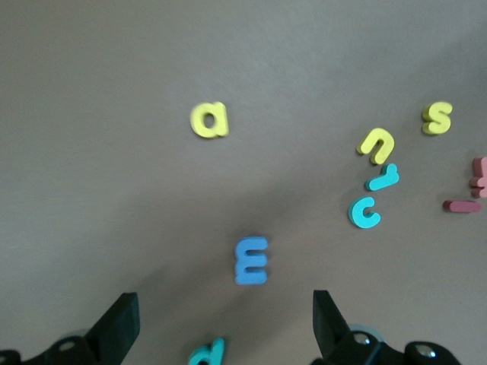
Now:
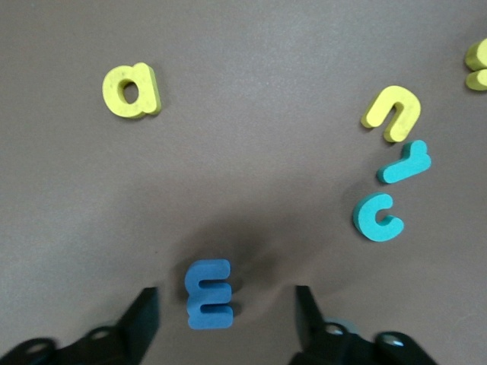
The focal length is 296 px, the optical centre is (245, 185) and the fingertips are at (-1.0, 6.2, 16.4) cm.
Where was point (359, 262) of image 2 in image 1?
[350, 242]
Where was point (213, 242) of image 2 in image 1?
[255, 225]
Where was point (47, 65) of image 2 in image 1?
[153, 97]
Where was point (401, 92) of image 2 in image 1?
[382, 132]
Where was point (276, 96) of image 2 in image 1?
[303, 129]
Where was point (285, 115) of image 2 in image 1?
[308, 141]
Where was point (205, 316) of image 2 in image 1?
[247, 275]
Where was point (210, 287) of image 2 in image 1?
[252, 255]
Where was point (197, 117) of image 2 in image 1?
[251, 140]
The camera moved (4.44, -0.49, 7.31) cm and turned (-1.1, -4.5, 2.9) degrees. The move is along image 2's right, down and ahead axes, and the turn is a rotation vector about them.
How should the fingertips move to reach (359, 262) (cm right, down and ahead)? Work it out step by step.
Match in image 1: (350, 242)
Lens distortion: small
Without the rotation = (350, 242) rotated by (1.1, 4.5, -2.9) degrees = (379, 232)
Shift in y = 232 - 262 = -30 px
Pixels from centre = 232 - 185 = 47 px
Depth = (focal length * move down - pixels from centre * move ahead) / shift = (296 * (-0.49) - 47 * 7.31) / (-30) = (-145.04 - 343.57) / (-30) = -488.61 / (-30) = 16.3 cm
Right of the camera = (x - centre x) * depth / focal length = (359 - 245) * 16.3 / 296 = 6.3 cm
Down from the camera = (y - centre y) * depth / focal length = (262 - 185) * 16.3 / 296 = 4.2 cm
Offset = (right, down, depth) - fingertips = (6.3, 4.2, 16.3) - (-1.0, 6.2, 16.4) = (7.3, -2.0, -0.1) cm
Between the fingers? no
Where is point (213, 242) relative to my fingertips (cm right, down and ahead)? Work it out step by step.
Match in image 1: (255, 225)
Lens distortion: small
Without the rotation = (255, 225) rotated by (1.1, 4.5, -2.9) degrees = (280, 218)
Shift in x = 280 - 213 = 67 px
Pixels from centre = 280 - 245 = 35 px
Depth = (focal length * move right - pixels from centre * move ahead) / shift = (296 * 4.44 - 35 * 7.31) / 67 = (1314.24 - 255.85) / 67 = 1058.39 / 67 = 15.8 cm
Right of the camera = (x - centre x) * depth / focal length = (213 - 245) * 15.8 / 296 = -1.7 cm
Down from the camera = (y - centre y) * depth / focal length = (242 - 185) * 15.8 / 296 = 3.0 cm
Offset = (right, down, depth) - fingertips = (-1.7, 3.0, 15.8) - (-1.0, 6.2, 16.4) = (-0.7, -3.2, -0.6) cm
Between the fingers? no
